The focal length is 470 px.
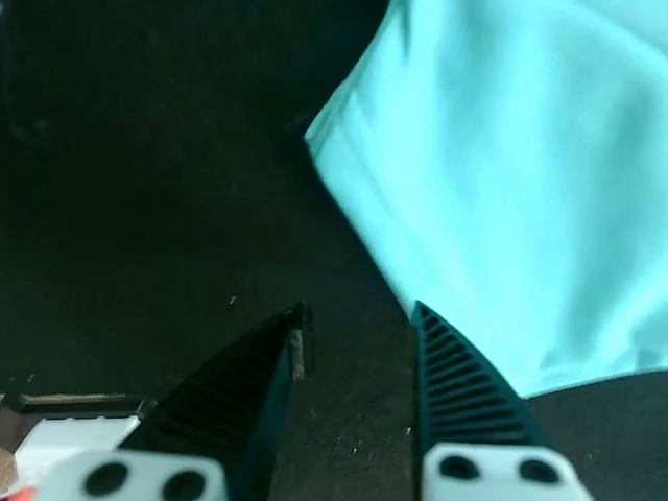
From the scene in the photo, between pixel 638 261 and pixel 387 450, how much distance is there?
11.5cm

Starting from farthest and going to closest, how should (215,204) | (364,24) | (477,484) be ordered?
(215,204)
(364,24)
(477,484)

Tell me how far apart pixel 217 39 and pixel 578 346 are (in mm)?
138

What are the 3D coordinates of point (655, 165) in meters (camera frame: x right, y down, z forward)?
(0.081, -0.019, 0.118)

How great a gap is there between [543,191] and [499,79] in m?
0.033

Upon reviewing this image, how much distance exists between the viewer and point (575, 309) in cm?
14.3

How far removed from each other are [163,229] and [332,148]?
60mm

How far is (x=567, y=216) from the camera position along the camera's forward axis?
5.10 inches

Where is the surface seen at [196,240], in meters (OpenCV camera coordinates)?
(-0.041, -0.001, 0.149)

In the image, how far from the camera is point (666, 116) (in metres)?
0.112

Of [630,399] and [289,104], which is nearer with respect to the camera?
[289,104]

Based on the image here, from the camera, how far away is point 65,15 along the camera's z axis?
4.66 inches

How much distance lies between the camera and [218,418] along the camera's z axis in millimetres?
89

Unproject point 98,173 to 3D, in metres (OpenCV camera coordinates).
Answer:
(-0.068, -0.021, 0.140)

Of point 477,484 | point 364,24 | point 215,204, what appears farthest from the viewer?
point 215,204

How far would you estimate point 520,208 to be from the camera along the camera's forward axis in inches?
5.10

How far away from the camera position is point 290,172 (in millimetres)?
133

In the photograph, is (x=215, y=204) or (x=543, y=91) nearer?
(x=543, y=91)

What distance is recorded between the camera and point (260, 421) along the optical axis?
0.294ft

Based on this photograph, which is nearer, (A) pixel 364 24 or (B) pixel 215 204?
(A) pixel 364 24

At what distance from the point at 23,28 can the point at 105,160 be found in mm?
38

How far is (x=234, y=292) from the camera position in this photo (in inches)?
6.19

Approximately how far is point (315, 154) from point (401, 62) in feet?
0.105
